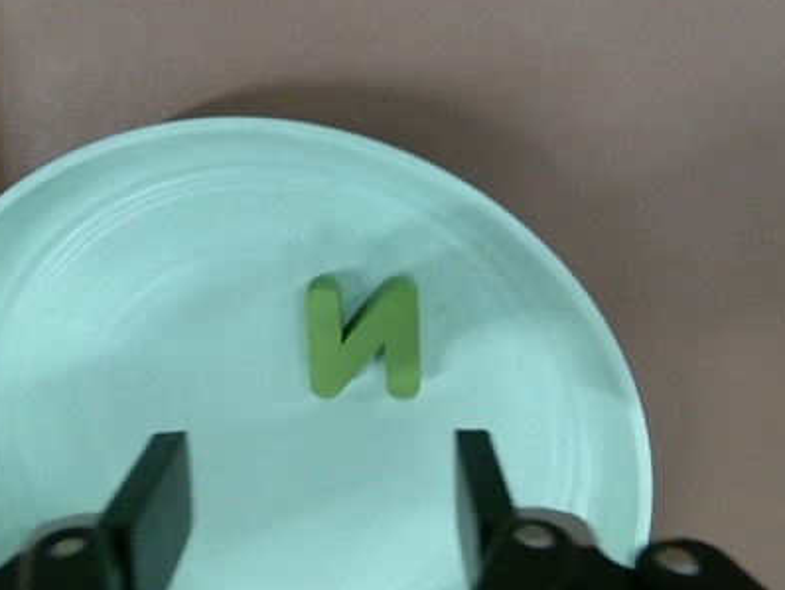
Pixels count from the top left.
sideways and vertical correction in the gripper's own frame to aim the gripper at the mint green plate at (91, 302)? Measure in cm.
6.7 centimeters left / 2.1 centimeters up

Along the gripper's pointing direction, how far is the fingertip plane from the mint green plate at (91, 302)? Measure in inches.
2.1 inches

